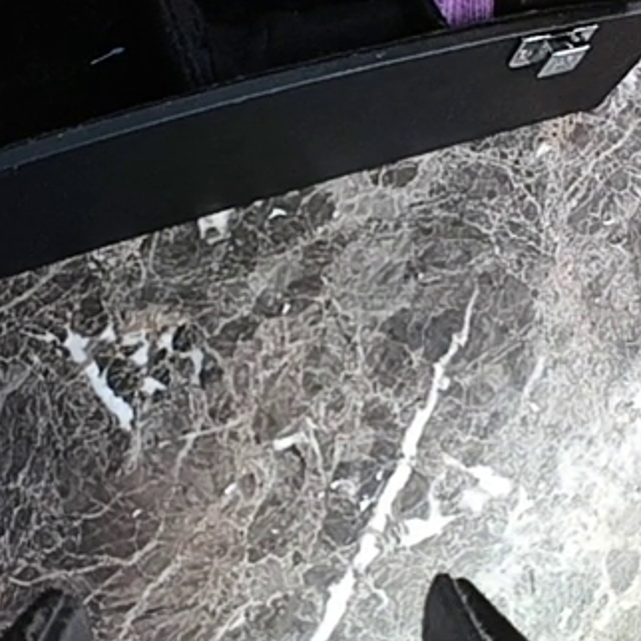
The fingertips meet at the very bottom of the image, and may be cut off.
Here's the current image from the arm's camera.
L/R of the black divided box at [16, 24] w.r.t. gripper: Left
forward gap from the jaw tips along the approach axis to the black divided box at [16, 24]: 0.182 metres
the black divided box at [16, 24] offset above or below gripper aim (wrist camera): Up: 0.068 metres
